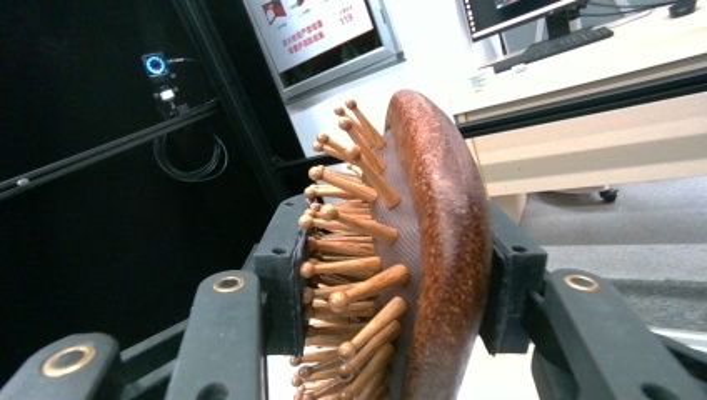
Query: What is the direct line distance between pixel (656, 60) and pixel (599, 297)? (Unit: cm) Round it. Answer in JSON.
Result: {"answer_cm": 112}
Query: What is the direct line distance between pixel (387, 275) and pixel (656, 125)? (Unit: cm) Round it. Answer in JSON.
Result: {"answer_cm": 130}
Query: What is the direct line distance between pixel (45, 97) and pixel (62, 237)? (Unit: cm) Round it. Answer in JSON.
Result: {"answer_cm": 41}
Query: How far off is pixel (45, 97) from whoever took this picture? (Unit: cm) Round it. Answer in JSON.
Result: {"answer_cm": 105}
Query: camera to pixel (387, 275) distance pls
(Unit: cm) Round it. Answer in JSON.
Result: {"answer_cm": 8}
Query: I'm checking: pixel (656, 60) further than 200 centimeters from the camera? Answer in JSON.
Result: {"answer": false}
